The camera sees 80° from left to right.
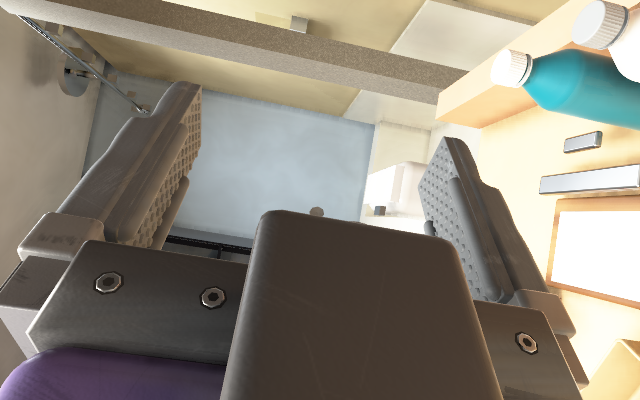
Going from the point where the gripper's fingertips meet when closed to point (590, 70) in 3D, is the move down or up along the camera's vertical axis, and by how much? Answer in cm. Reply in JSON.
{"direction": "up", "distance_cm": 8.5}

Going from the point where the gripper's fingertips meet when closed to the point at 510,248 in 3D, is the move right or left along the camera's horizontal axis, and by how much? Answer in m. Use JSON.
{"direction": "right", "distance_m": 0.055}

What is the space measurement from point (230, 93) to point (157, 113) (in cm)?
294.9

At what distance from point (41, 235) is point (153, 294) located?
0.033 m

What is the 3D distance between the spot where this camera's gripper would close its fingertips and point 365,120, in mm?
2852

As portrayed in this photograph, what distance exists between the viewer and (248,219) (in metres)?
2.895

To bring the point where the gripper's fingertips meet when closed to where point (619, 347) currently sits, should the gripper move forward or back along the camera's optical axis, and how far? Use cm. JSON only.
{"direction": "forward", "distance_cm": 16.8}

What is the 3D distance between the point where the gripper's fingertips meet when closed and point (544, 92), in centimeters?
28.0

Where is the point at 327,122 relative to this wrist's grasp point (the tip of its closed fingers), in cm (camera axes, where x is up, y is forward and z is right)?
(58.6, 284.3, 5.9)

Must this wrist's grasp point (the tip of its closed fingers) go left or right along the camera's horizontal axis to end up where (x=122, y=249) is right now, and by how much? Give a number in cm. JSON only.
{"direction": "left", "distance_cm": 3.7}

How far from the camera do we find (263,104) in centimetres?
294.0

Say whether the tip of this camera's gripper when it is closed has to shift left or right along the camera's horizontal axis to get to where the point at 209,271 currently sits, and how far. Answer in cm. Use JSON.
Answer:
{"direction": "left", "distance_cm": 2.1}

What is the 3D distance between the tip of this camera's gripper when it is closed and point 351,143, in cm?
290.3

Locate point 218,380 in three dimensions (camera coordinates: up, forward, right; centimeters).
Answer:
(-2.7, 5.8, -1.5)

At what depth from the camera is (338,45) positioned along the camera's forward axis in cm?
123.0

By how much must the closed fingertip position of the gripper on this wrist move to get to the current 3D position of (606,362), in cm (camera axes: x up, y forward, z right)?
(-16.6, 17.5, 24.9)

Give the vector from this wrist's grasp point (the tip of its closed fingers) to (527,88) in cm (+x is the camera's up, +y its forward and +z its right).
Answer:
(7.7, 19.0, 18.9)

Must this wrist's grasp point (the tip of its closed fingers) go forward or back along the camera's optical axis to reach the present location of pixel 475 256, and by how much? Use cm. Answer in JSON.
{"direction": "back", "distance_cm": 4.8}

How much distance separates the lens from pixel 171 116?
0.401 feet

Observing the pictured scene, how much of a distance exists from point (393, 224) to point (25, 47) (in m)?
2.149
